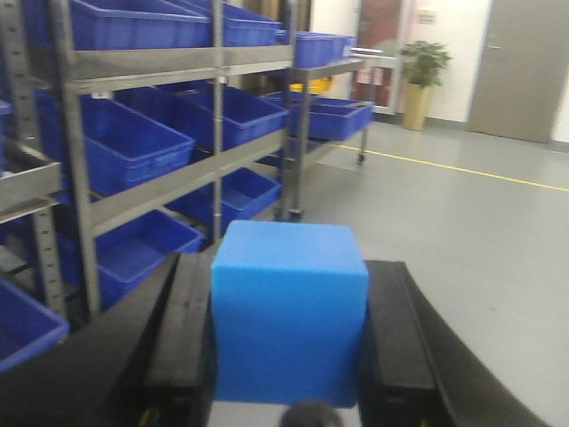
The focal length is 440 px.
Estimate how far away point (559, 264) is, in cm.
255.6
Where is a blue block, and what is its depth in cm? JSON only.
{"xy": [289, 282], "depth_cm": 9.1}
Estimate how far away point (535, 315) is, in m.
2.091
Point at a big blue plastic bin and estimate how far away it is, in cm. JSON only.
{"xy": [133, 248], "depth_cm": 175.0}
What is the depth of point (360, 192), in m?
3.412
